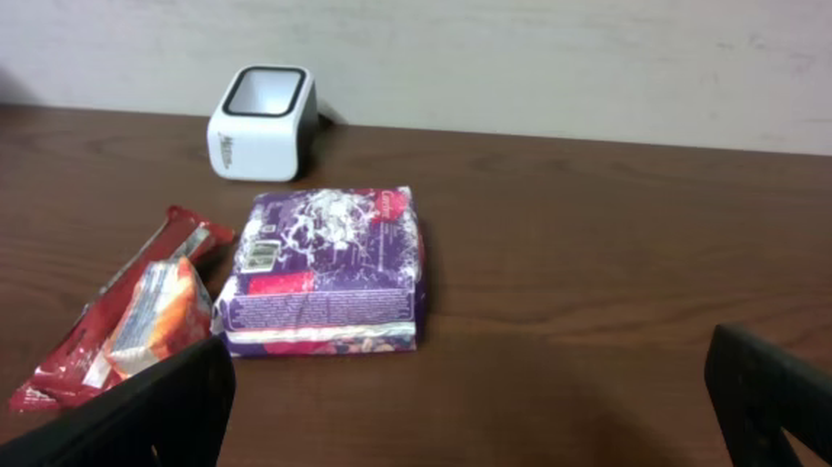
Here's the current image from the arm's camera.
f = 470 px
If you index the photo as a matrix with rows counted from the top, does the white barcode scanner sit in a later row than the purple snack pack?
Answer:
no
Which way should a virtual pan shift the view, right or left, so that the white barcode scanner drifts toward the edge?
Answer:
right
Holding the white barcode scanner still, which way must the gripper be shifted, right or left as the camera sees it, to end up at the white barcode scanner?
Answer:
left
